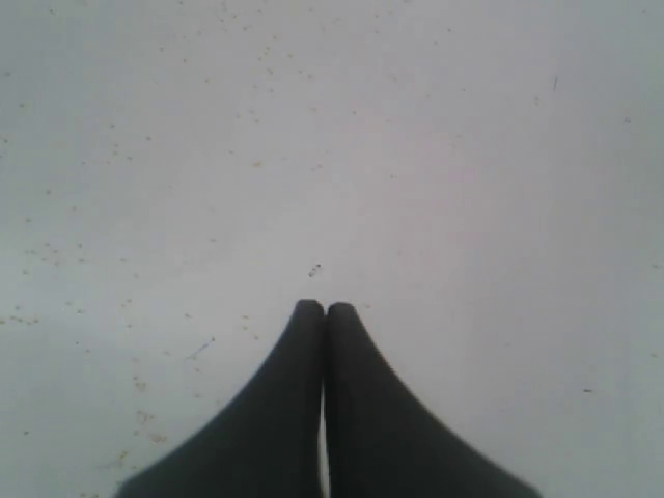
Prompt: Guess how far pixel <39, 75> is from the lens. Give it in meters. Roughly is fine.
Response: 0.27 meters.

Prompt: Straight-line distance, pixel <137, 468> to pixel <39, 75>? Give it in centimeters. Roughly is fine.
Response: 20 centimeters.

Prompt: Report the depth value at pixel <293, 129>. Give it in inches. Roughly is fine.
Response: 11 inches.

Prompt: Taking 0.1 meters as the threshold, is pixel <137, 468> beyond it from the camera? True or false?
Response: True.

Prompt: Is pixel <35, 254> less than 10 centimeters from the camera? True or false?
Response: False.

